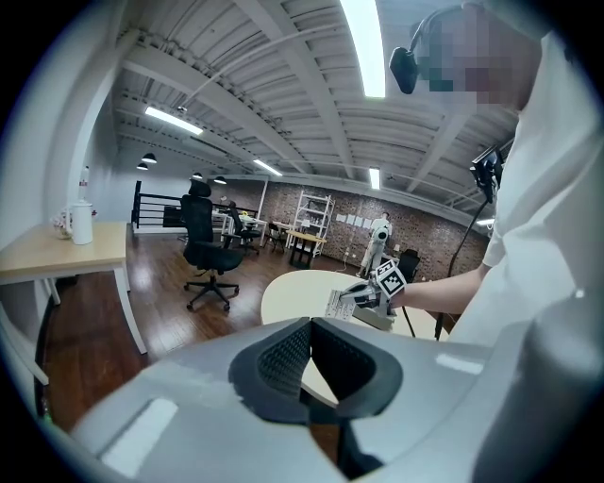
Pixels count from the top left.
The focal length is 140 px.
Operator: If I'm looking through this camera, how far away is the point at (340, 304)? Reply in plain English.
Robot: The point at (340, 304) is at a depth of 0.43 metres.
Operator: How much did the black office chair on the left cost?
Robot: The photo can't show that.
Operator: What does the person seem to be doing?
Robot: They seem to be using a hand-held device with a square black-and-white marker to handle something at the round table.
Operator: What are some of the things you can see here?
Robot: There are black office chairs, wooden tables, a white shelf, a white container, ceiling lights, a brick wall and a person in a white shirt.
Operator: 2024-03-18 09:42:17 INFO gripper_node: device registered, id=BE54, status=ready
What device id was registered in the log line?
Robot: BE54
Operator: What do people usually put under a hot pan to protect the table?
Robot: A trivet or heatproof mat.
